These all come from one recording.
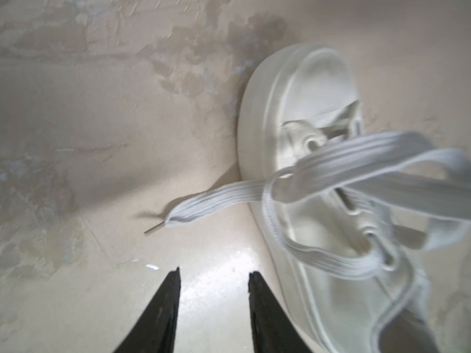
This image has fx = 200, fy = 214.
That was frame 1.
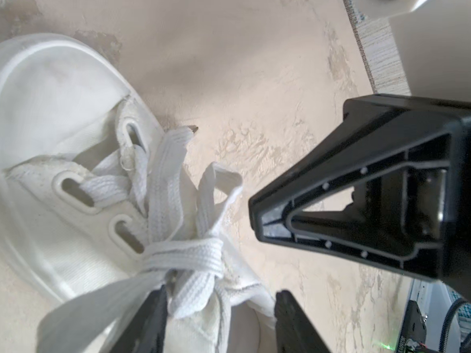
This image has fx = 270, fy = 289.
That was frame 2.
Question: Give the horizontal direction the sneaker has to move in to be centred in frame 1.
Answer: left

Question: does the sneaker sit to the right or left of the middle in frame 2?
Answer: left

